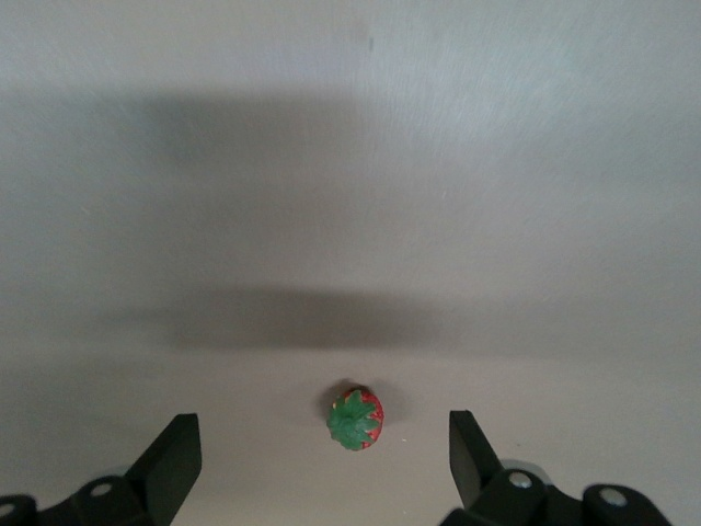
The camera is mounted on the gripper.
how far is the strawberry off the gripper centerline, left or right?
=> 0.013 m right
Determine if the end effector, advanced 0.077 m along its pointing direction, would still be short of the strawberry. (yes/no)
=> No
